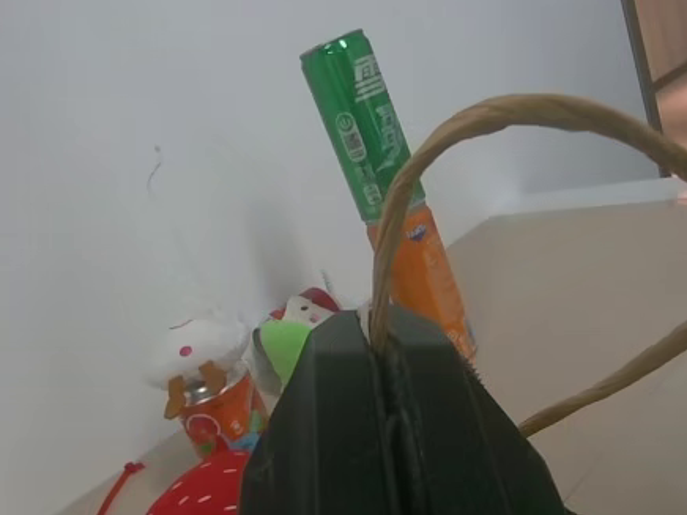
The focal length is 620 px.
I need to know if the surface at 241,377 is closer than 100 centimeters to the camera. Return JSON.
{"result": true}
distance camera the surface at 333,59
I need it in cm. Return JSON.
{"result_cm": 47.9}
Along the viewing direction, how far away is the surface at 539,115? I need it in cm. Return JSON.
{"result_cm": 7.7}
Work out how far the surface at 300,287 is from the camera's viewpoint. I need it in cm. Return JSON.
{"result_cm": 69.6}
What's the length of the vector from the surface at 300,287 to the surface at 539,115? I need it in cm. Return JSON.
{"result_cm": 62.5}
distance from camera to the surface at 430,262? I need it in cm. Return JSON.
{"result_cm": 49.6}
